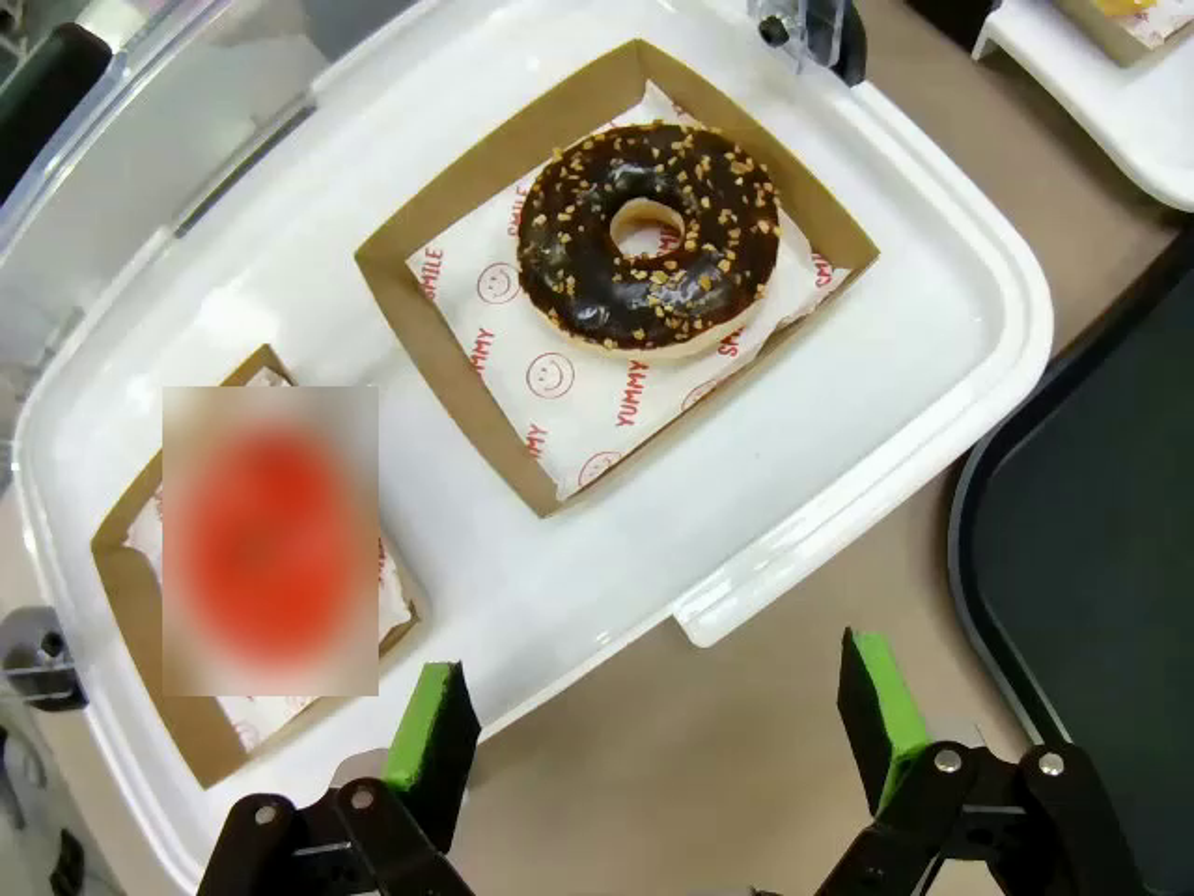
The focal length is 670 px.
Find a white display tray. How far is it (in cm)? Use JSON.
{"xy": [930, 350], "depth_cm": 22.2}
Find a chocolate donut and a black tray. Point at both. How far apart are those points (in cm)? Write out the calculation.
Chocolate donut: at (668, 303), depth ~ 20.6 cm
Black tray: at (1071, 518), depth ~ 21.0 cm
Offset across the image ~ 16.8 cm
Depth offset = 21.0 - 20.6 = 0.4 cm
Total distance = sqrt(offset across the image**2 + depth offset**2) = sqrt(16.8**2 + 0.4**2) = 16.8 cm
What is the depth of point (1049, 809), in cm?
7.8
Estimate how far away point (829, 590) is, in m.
0.229
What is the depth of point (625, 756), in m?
0.235
